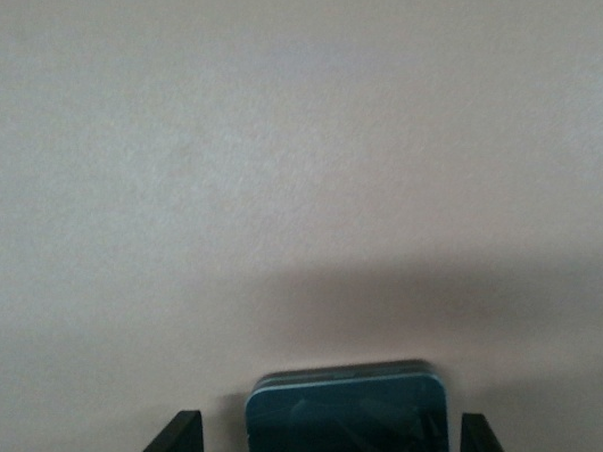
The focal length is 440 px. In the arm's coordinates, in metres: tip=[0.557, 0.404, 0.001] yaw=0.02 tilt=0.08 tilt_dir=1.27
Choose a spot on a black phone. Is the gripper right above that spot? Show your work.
Black phone: pixel (348, 445)
Going straight down, the gripper lands at: (335, 423)
Offset right in the image ≈ 0.005 m
Offset up in the image ≈ -0.005 m
Image right, in the arm's axes = (cos(yaw), sin(yaw)) = (cos(0.02), sin(0.02)) = (1.000, 0.020)
Image up, in the arm's axes = (-sin(yaw), cos(yaw)) = (-0.020, 1.000)
Move = offset right × image right + offset up × image up = 0.005 × (1.000, 0.020) + (-0.005) × (-0.020, 1.000) = (0.005, -0.005) m
New position = tip + move = (0.557, 0.404) + (0.005, -0.005) = (0.562, 0.399) m
Distance to move = √(0.005² + (-0.005)²) = 0.007 m
Lined up (within 0.02 m)? 0.007 < 0.02, so yes
